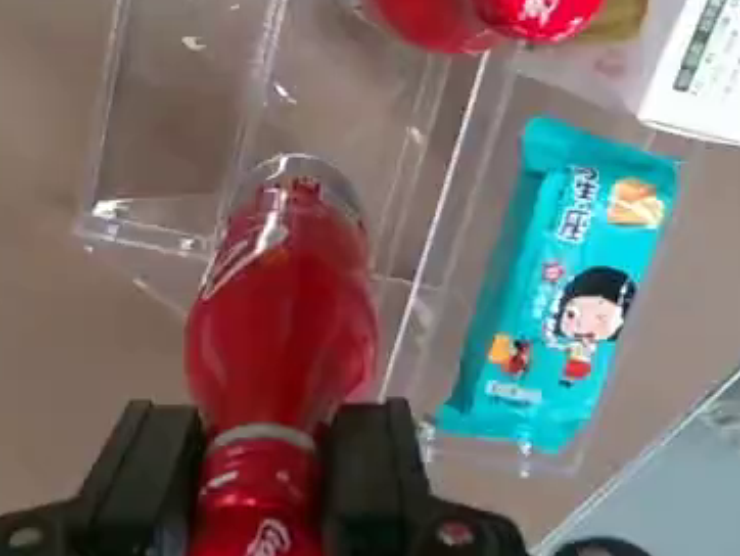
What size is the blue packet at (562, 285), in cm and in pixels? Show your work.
Actual size: about 11.4 cm
Endpoints: (513, 442), (608, 140)
Size in pixels = sqrt((608 - 513)^2 + (442 - 140)^2) = 317 px
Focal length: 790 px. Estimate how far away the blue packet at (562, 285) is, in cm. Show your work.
Distance = focal length * actual size / size in pixels = 790 * 11.4 / 317 = 28.4 cm
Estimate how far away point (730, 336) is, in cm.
49.2
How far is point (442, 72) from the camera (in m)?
0.43
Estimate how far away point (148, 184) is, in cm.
43.5
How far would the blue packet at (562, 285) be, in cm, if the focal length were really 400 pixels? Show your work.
Distance = focal length * actual size / size in pixels = 400 * 11.4 / 317 = 14.4 cm
